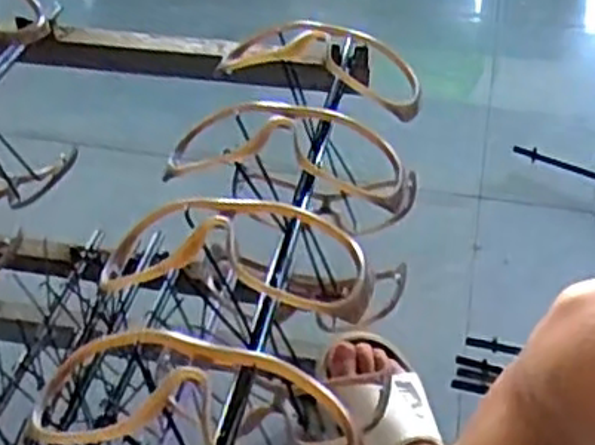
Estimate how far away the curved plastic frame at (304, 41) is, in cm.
52.3
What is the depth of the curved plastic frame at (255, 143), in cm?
46.4
